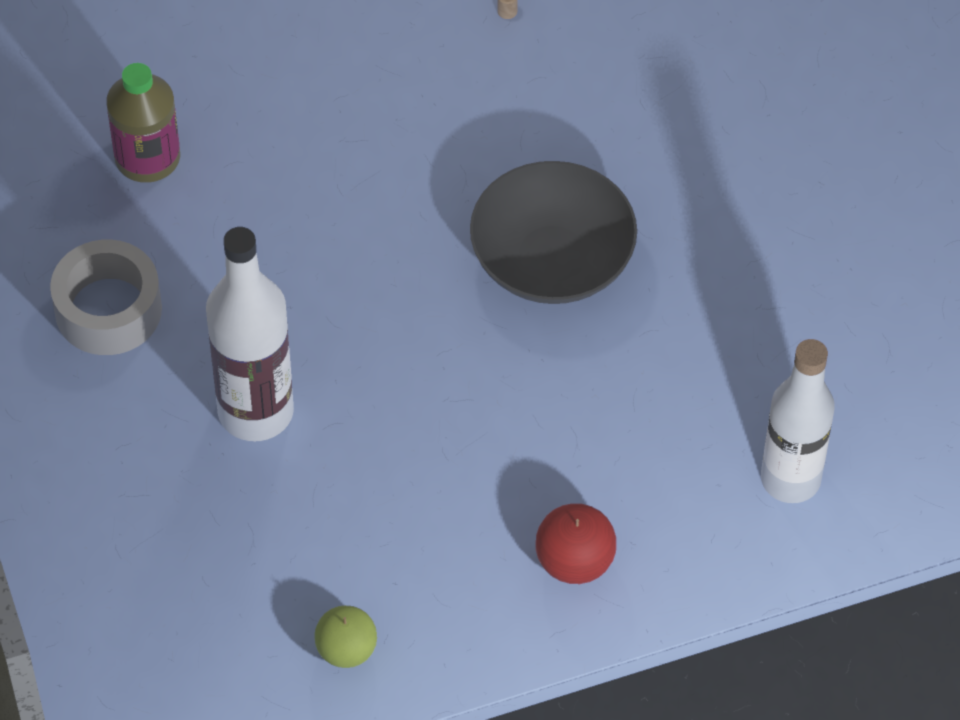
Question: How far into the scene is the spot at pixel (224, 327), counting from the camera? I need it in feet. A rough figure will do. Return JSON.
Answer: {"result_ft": 11}

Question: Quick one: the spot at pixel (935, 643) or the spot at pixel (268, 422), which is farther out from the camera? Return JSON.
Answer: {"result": "spot at pixel (935, 643)"}

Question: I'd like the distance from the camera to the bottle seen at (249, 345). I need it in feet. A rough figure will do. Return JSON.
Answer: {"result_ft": 11}

